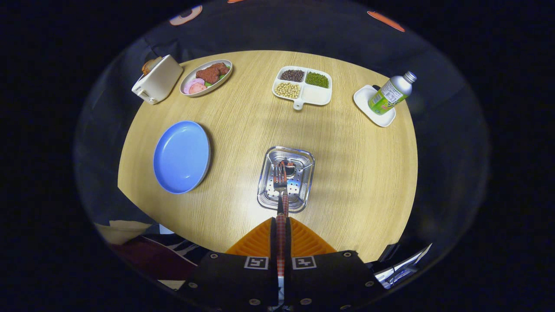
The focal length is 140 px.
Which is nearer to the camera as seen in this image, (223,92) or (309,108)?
(309,108)

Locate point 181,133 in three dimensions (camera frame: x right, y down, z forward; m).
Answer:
(-0.275, -0.091, 0.314)

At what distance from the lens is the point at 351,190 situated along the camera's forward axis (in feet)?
0.93

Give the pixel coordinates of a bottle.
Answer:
(392, 93)

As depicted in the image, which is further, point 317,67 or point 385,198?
point 317,67

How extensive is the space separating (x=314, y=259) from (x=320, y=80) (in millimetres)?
423

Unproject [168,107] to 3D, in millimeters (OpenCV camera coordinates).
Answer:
(-398, -221, 348)

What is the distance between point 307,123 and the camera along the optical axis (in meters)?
0.32

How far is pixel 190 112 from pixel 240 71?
219 mm

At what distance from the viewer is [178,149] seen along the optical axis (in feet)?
1.02

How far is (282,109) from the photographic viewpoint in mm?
325

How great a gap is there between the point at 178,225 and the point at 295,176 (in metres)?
0.36

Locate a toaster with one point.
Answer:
(157, 79)

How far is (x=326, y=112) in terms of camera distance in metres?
0.32

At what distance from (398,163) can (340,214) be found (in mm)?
227

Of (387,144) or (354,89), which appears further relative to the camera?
(354,89)

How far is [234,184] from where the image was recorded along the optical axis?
29.7cm

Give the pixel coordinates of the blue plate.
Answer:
[182,156]

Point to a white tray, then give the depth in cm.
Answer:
[381, 119], 29.9 cm

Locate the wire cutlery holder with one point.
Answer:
(287, 179)

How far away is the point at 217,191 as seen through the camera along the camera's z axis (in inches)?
11.63

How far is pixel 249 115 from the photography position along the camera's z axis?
0.33 m

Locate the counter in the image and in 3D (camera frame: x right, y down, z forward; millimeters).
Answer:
[242, 129], at (-91, -87, 320)
